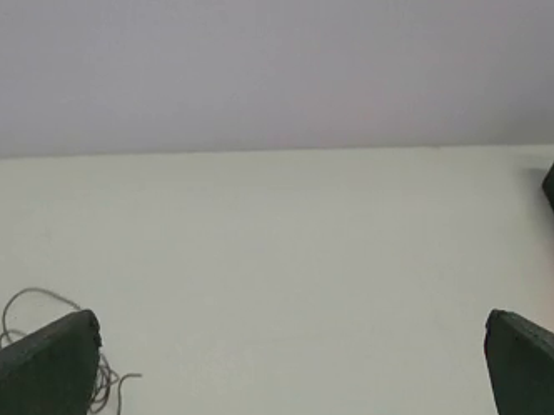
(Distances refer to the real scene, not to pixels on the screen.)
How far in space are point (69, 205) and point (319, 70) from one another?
0.290 meters

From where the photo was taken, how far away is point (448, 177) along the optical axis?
0.766 meters

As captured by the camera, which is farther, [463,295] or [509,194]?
[509,194]

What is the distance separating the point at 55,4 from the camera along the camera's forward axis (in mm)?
587

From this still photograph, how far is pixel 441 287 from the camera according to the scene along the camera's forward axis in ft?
2.092

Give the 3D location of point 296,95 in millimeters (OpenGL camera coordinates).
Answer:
(21, 120, -716)

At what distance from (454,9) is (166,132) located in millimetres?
329

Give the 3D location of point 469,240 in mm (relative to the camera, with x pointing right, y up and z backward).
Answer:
(206, -36, -692)

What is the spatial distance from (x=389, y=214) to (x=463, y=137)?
0.606 ft

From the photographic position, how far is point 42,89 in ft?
2.104

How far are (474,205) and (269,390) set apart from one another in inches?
13.57

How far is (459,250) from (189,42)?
34.4 centimetres

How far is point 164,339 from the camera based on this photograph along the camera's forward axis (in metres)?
0.549

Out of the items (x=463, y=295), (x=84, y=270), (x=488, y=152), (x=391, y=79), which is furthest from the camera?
(x=488, y=152)

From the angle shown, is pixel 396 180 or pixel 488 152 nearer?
pixel 396 180

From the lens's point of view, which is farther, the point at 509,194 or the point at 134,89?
the point at 509,194

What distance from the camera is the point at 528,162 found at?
2.667 feet

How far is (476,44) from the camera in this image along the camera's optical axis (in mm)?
723

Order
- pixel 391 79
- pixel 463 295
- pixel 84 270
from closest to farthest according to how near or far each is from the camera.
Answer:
pixel 84 270 → pixel 463 295 → pixel 391 79

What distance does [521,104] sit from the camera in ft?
2.632

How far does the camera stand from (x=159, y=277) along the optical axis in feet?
1.954

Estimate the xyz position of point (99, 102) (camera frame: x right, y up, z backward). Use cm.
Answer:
(-17.7, 10.4, -66.6)

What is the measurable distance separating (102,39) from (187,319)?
271 mm
